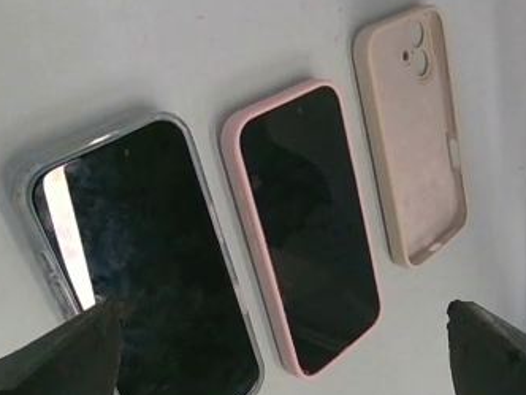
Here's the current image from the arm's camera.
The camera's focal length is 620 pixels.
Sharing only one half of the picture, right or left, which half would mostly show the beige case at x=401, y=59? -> Right.
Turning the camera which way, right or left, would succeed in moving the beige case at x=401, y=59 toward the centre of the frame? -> Right.
